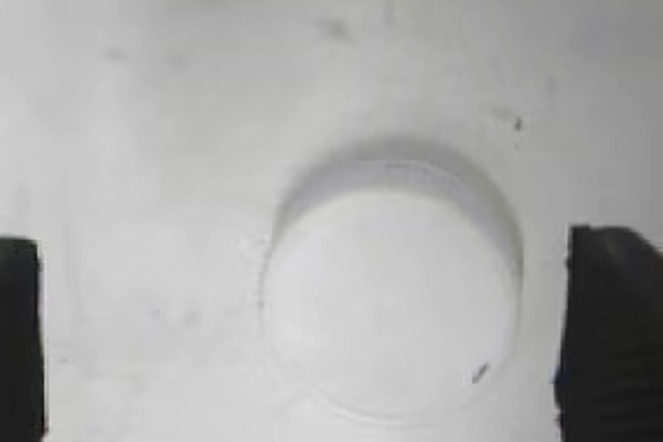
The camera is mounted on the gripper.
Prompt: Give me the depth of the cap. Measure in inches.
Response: 7.0 in

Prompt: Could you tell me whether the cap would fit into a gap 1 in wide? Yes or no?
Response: No

